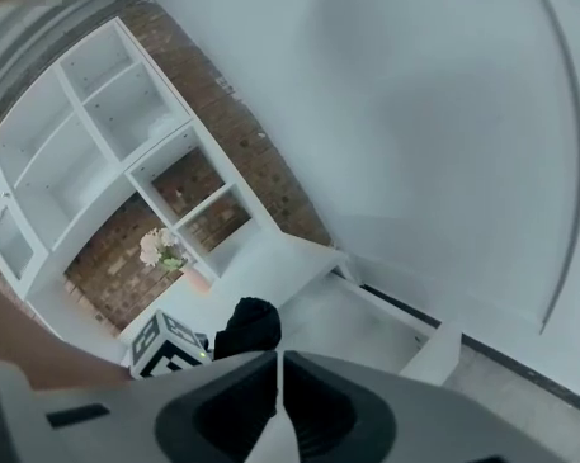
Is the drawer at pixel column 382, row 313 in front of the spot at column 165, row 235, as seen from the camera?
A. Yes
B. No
A
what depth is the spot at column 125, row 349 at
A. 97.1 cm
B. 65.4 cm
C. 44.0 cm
B
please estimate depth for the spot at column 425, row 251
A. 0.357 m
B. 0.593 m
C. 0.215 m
B
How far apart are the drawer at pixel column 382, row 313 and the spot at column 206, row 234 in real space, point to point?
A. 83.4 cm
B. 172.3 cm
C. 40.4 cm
A
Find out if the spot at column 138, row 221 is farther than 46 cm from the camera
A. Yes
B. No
A
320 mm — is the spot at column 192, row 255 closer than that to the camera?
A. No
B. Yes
A
